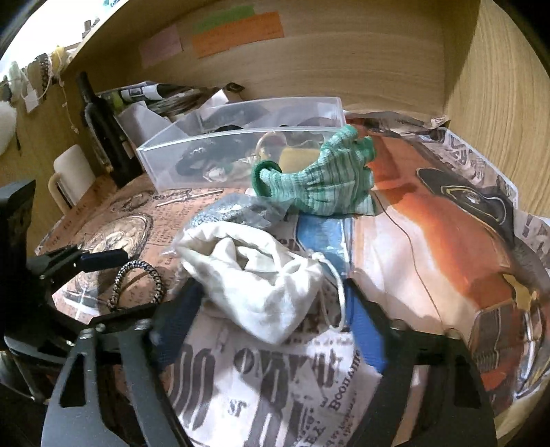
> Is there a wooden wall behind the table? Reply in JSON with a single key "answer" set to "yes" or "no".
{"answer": "yes"}
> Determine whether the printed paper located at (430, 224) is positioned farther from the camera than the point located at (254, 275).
Yes
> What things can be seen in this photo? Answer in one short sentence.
There is a clear plastic bin, a green cloth, a crumpled white cloth, a dark bottle, a white mug and a black gripper on or around a table with a printed cover.
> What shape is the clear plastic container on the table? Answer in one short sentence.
It is a rectangular box with an open top.
